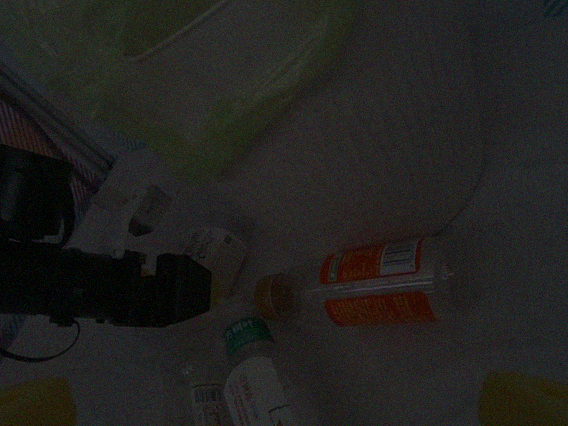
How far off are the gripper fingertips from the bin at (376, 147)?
19.4 centimeters
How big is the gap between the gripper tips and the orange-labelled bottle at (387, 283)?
19.3 centimeters
